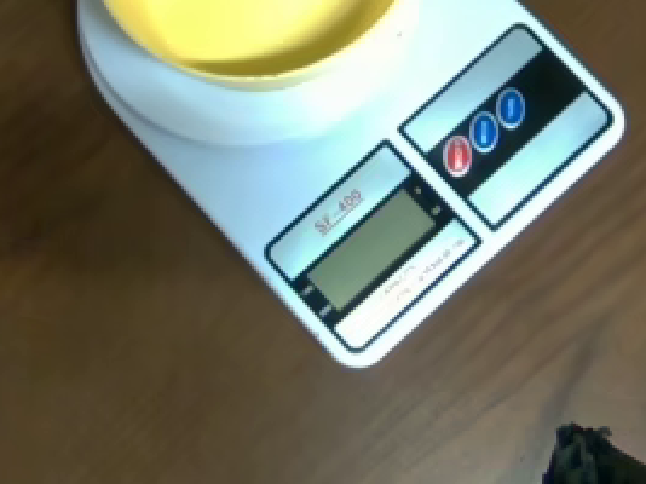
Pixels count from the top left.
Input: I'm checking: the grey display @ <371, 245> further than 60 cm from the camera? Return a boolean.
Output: false
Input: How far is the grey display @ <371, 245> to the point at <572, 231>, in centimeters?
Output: 8.4 cm
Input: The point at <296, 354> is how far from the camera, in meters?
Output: 0.328 m
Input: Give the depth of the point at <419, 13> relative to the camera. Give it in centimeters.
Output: 32.7 cm
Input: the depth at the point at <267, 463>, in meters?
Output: 0.321 m
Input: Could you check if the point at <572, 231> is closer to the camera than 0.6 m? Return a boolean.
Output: true
